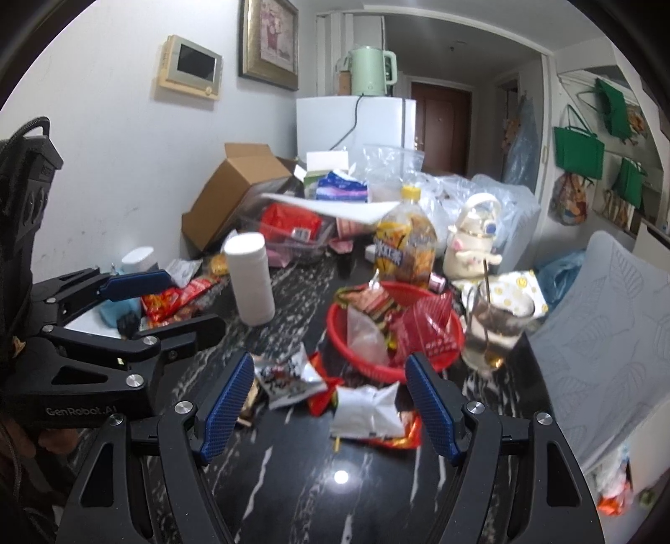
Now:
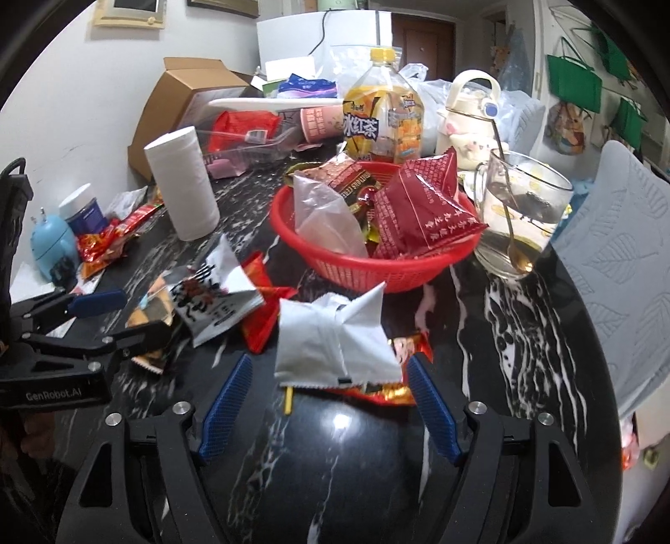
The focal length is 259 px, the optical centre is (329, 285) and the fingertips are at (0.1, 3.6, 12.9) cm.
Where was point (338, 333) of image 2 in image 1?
[372, 410]
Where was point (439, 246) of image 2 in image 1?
[432, 359]
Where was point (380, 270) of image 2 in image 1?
[396, 375]
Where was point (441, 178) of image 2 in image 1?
[440, 314]
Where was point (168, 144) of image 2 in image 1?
[247, 255]
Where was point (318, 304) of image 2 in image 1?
[359, 391]
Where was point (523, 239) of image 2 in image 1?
[496, 343]
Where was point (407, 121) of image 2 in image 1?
[423, 253]
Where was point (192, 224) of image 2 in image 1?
[256, 315]
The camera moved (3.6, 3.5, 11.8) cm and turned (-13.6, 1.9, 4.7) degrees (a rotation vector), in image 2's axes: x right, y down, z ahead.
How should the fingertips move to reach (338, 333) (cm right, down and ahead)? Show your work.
Same point in image 1: (372, 410)
Lens distortion: too large to triangulate
Estimated depth ≈ 12.9 cm
Right of the camera = (x − centre x) × depth / focal length = (338 − 329) × 12.9 / 259 = 0.4 cm
Down from the camera = (y − centre y) × depth / focal length = (333 − 285) × 12.9 / 259 = 2.4 cm
Offset = (right, down, depth) − fingertips = (0.4, 2.4, 12.9) − (0.1, 3.6, 12.9) = (0.3, -1.2, 0.0) cm
Would the fingertips close on that exact spot? maybe
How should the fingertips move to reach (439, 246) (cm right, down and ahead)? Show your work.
Same point in image 1: (432, 359)
Lens distortion: too large to triangulate
Estimated depth ≈ 15.8 cm
Right of the camera ≈ 7.2 cm
Down from the camera ≈ -2.6 cm
Offset = (right, down, depth) − fingertips = (7.2, -2.6, 15.8) − (0.1, 3.6, 12.9) = (7.1, -6.2, 2.9) cm
Would the fingertips close on that exact spot? no
